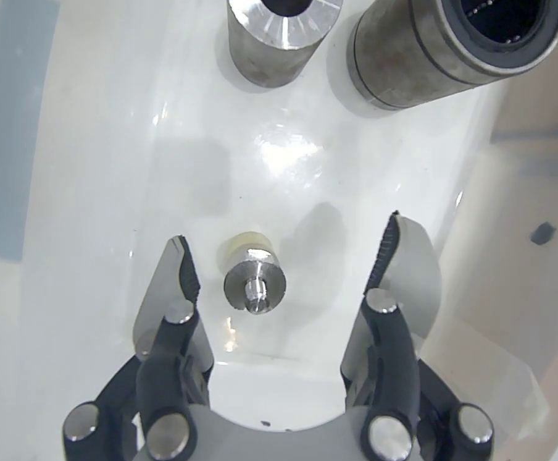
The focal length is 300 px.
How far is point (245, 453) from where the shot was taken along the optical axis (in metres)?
0.055

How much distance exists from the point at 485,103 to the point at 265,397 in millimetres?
219

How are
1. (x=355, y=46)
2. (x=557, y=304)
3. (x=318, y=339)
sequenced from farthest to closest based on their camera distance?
(x=318, y=339)
(x=355, y=46)
(x=557, y=304)

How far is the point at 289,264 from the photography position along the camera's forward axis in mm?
167

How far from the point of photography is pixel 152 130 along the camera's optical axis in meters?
0.144

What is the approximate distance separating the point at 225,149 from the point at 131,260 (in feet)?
0.248

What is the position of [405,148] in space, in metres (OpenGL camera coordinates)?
(0.069, 0.046, -0.159)

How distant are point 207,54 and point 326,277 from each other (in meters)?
0.130

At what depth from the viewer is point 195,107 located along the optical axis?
0.144 m

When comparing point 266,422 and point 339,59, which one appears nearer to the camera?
point 339,59

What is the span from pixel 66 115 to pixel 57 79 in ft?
0.052

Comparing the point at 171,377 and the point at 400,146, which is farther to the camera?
the point at 400,146

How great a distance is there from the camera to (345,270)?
17.2cm

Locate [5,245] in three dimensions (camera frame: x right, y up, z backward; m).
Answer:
(-0.136, -0.007, -0.146)

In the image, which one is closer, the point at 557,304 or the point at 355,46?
the point at 557,304

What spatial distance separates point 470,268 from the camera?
15.6 cm

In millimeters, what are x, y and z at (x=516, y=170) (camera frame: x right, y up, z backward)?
(120, 31, -140)

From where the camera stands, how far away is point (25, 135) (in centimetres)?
13.6

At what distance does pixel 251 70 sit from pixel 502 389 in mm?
179

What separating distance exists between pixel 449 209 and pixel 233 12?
15.0 centimetres

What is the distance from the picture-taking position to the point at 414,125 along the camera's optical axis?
157 mm

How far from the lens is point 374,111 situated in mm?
153

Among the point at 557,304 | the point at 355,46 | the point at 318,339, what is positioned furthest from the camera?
the point at 318,339
